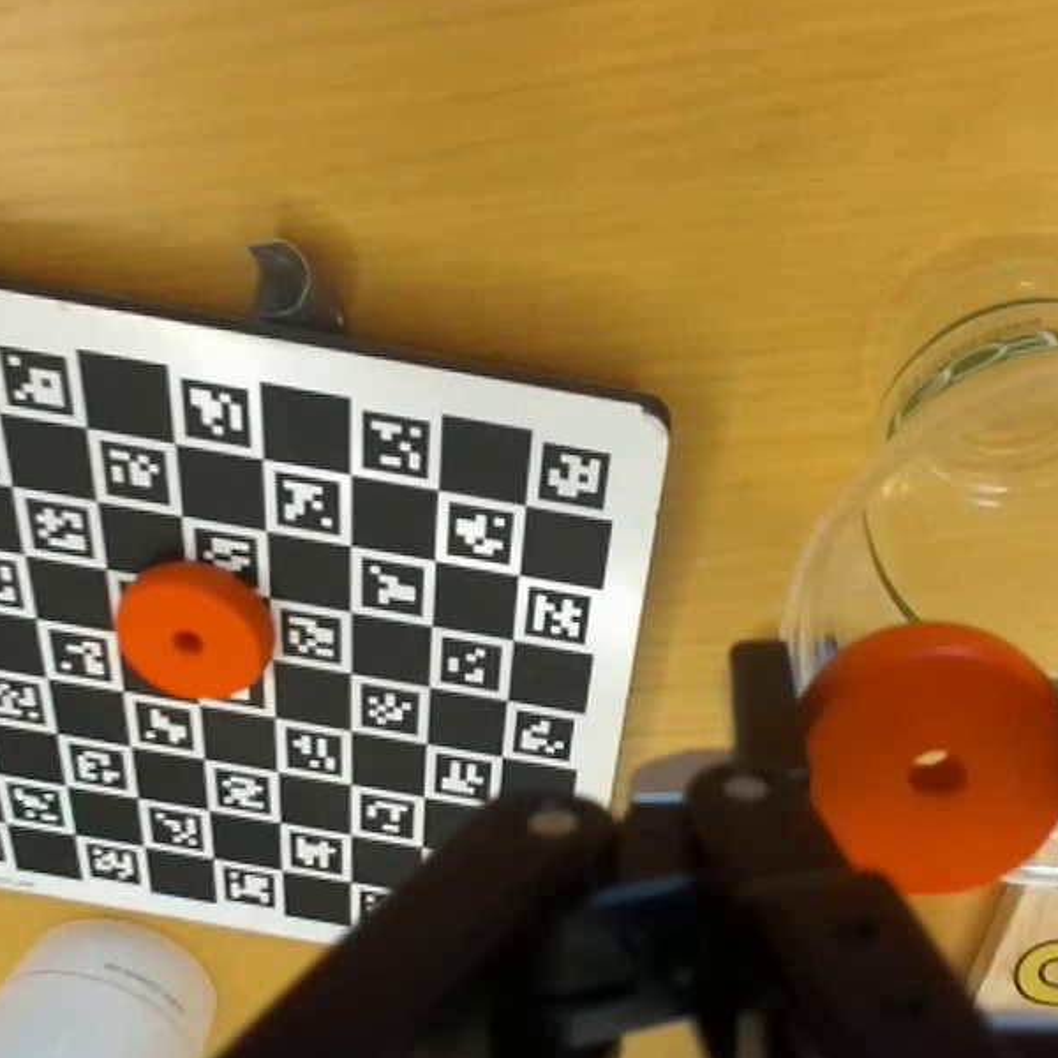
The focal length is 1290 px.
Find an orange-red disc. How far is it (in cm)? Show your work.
Location: (937, 704)
Opposite edges: (924, 621), (954, 894)
Apparent span = √((954 - 924)² + (894 - 621)²) = 275 px
Physical span ≈ 3.5 cm
Distance = focal length × physical span / apparent span = 1290 × 3.5 / 275 = 16.4 cm
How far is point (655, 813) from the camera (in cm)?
12.9
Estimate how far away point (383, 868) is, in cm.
36.9
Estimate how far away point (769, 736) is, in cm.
13.8
